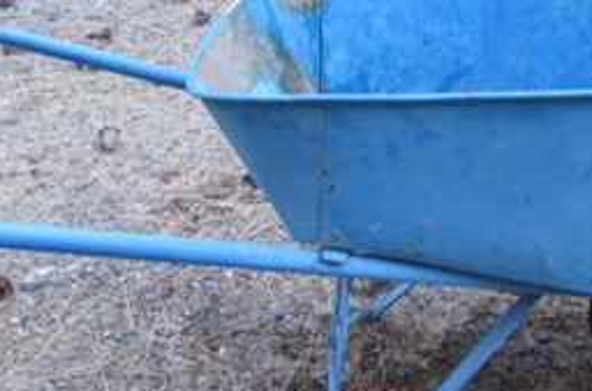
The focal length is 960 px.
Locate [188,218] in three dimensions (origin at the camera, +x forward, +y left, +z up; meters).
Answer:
(3.35, 0.36, -0.07)

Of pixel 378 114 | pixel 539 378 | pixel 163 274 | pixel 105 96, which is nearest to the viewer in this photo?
pixel 378 114

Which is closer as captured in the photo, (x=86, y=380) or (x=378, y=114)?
(x=378, y=114)

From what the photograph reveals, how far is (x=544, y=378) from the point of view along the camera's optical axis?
2474mm

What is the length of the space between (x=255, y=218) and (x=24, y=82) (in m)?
1.61

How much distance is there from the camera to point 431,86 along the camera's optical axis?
8.22 feet

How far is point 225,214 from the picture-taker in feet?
11.0

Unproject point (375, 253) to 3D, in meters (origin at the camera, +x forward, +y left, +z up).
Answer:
(1.91, -0.16, -0.11)

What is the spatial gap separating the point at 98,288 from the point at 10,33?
0.91 meters

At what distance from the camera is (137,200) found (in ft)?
11.4

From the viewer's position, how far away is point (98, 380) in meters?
2.66

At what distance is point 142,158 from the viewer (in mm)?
3758

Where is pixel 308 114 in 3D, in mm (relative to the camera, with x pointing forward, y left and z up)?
(1678, -23, 142)

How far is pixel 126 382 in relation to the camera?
2.63m

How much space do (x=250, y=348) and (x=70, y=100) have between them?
1908 mm

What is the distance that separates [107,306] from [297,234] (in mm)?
1211

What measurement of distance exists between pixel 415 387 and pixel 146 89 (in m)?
2.29

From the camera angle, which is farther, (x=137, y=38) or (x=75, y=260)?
(x=137, y=38)

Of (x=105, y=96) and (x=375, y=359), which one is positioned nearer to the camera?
(x=375, y=359)

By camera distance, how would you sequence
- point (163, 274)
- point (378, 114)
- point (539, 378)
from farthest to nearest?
point (163, 274), point (539, 378), point (378, 114)

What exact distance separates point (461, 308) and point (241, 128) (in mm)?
1292

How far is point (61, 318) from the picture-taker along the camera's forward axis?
115 inches

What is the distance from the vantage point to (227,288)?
2.99 m
